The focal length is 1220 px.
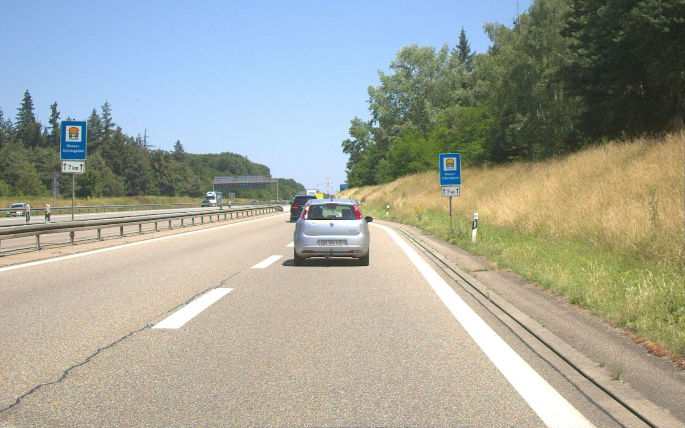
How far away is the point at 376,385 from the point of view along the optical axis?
9.95 metres

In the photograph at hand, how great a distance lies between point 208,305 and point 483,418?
351 inches

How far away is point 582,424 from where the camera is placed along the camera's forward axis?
8231 mm

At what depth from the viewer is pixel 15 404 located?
9088 millimetres

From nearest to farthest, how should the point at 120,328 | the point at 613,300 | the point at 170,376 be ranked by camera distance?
the point at 170,376 → the point at 120,328 → the point at 613,300

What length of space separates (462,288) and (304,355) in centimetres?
874

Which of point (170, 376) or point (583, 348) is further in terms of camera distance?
point (583, 348)

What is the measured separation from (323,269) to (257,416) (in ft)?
54.1

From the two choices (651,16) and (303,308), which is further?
(651,16)

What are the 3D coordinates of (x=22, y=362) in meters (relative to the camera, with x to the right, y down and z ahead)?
(-2.93, 1.40, 11.27)

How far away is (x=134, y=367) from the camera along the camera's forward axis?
1097 centimetres

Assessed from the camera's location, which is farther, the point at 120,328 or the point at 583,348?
the point at 120,328

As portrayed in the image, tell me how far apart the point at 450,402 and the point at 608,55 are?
56188 mm

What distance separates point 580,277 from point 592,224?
790 cm

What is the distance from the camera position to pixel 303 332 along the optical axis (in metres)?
13.7

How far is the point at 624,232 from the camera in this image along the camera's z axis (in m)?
24.5

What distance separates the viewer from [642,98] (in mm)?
58959

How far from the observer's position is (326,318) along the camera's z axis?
15.3 m

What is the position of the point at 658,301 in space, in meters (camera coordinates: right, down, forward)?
(3.73, 1.06, 14.31)

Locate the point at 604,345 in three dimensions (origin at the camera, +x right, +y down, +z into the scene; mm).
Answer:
(2678, 1366, 12378)

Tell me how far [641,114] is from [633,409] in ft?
173

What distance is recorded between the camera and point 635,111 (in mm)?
63726

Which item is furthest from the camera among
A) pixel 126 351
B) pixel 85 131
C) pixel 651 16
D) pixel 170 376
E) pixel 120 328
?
pixel 651 16
